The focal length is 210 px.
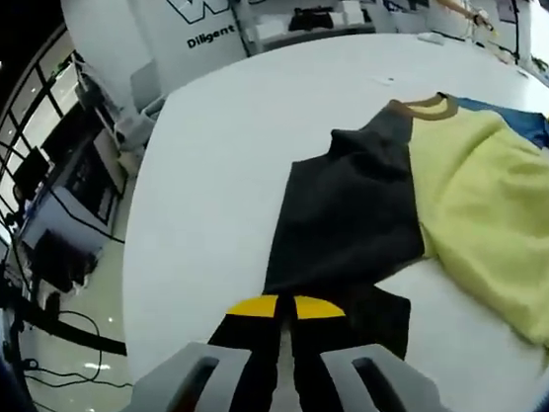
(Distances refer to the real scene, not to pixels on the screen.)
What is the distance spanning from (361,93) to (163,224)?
334 millimetres

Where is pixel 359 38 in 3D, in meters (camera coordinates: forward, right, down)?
(0.623, 0.352, -0.716)

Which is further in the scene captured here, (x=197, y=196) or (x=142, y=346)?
(x=197, y=196)

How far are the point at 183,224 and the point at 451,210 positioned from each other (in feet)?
0.808

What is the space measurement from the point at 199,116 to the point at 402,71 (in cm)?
43.5

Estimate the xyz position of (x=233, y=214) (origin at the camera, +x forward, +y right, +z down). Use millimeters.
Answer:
(191, -38, 8)

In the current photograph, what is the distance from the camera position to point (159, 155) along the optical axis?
0.323m

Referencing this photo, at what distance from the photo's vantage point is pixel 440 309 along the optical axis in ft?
0.304

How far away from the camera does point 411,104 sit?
22.3cm

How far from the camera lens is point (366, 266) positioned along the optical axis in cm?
11.6

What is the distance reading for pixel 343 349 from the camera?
6.0 centimetres

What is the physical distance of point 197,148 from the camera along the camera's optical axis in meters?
0.289

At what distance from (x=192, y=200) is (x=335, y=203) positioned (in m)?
0.154

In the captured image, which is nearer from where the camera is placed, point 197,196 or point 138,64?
point 197,196

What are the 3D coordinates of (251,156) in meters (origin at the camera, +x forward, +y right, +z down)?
(0.237, -0.027, -0.057)

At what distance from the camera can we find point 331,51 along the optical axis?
1.613 feet

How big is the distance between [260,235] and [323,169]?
7.8 centimetres

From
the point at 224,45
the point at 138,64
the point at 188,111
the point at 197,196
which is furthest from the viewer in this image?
the point at 224,45

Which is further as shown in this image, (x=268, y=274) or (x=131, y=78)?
(x=131, y=78)

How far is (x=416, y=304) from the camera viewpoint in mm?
102

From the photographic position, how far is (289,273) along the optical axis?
12.9 centimetres

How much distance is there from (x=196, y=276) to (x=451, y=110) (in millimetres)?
374

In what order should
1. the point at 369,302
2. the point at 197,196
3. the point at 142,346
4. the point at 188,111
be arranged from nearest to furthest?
the point at 369,302 < the point at 142,346 < the point at 197,196 < the point at 188,111
